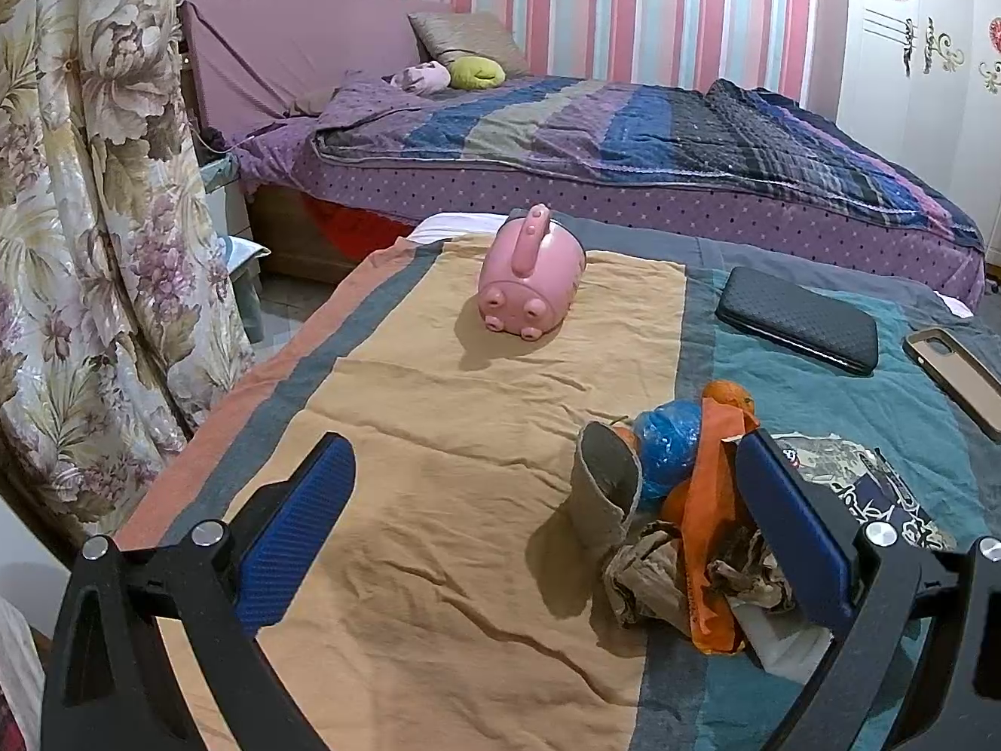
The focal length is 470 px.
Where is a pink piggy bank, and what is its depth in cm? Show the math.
Pixel: (532, 267)
Edges: (509, 332), (551, 216)
Apparent size = sqrt((551 - 509)^2 + (332 - 216)^2) = 123 px
Actual size ≈ 8.9 cm
Distance = focal length * actual size / apparent size = 470 * 8.9 / 123 = 34.0 cm
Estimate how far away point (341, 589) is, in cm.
16.8
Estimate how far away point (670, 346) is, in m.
0.341
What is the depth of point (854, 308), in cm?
36.0
